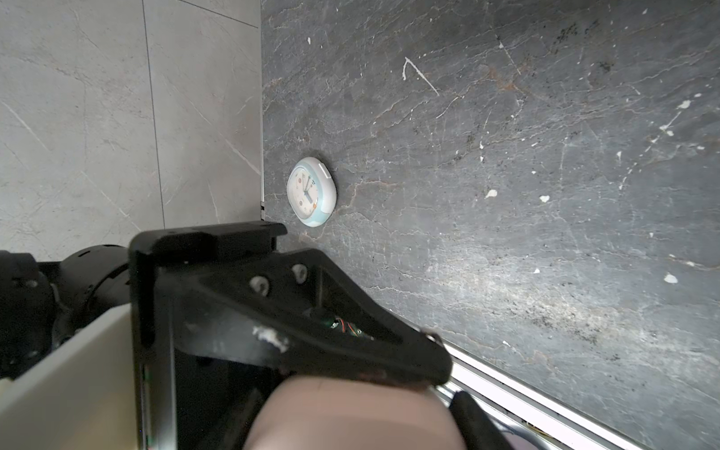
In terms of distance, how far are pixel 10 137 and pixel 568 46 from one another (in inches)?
28.35

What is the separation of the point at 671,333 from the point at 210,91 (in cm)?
76.2

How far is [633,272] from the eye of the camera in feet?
0.88

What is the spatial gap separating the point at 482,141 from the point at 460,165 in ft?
0.11

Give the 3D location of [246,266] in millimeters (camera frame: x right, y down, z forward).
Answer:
(-38, 13, 100)

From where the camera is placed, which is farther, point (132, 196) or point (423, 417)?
point (132, 196)

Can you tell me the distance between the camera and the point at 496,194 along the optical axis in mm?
338

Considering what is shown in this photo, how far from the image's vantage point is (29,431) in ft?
0.23

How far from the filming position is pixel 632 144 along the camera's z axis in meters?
0.26

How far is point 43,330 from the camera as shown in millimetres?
124

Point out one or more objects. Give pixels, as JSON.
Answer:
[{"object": "peach case", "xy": [353, 442]}]

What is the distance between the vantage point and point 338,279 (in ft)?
0.39

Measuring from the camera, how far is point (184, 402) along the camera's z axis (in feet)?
0.30

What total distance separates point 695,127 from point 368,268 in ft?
1.23

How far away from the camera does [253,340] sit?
80mm

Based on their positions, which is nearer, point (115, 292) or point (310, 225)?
point (115, 292)

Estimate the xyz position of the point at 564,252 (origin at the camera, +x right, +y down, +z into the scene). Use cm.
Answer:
(20.4, 2.6, 30.1)

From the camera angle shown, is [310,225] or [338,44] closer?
[338,44]
